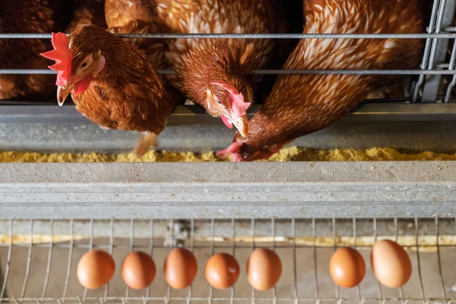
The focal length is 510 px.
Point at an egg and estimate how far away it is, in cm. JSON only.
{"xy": [390, 263], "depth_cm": 62.2}
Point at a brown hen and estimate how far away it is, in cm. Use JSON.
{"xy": [110, 82], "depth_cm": 57.0}
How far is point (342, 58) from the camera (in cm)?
60.5
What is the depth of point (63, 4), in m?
0.696
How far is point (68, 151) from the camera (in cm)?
73.6
